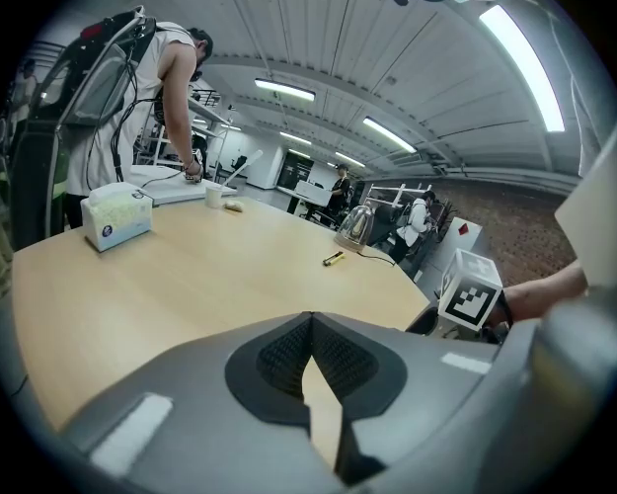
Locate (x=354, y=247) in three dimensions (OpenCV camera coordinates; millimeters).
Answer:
(216, 3, 675)

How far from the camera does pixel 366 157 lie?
409.5 cm

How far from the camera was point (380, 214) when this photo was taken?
1.24 metres

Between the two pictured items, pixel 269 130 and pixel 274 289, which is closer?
pixel 274 289

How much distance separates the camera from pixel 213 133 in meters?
2.55

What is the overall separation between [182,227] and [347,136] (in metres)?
4.49

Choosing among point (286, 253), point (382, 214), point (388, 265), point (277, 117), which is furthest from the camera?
point (277, 117)

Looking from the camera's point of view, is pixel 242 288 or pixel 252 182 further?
pixel 252 182

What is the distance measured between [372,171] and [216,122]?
472.8 centimetres

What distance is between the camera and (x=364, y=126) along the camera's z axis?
9.222ft

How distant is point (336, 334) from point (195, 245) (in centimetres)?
33.7

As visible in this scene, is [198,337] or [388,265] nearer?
[198,337]

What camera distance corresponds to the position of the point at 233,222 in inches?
18.21

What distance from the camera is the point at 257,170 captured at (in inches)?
181.71

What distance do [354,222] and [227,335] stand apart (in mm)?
657

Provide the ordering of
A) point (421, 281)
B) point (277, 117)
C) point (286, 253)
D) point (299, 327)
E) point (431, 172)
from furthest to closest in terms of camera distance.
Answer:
point (277, 117) > point (431, 172) > point (421, 281) > point (286, 253) > point (299, 327)

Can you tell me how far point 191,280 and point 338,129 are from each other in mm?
4595

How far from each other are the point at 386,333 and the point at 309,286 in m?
0.26

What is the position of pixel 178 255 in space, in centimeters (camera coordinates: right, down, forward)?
(-24.9, 1.9, 23.2)

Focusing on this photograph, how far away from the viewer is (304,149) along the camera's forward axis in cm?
428.0

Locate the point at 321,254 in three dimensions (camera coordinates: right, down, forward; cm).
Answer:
(4.4, 2.5, 50.6)

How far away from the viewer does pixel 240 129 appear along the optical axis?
162.14 inches

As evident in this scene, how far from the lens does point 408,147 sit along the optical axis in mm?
2246
